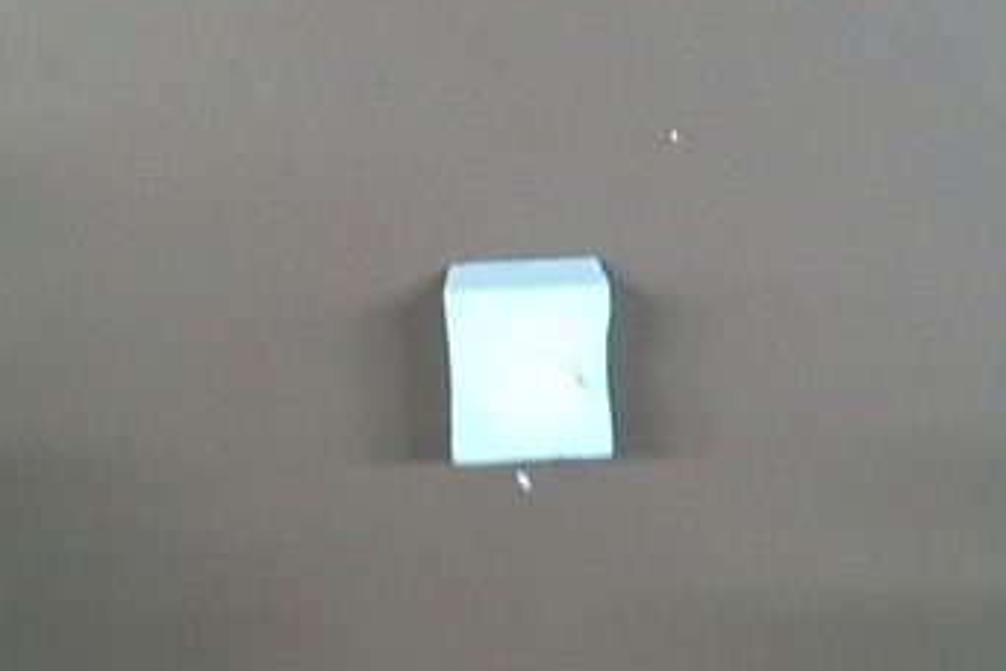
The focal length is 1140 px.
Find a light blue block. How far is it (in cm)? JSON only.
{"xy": [528, 322], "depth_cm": 39.1}
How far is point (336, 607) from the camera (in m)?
0.484
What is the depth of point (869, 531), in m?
0.474
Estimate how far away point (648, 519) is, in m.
0.473
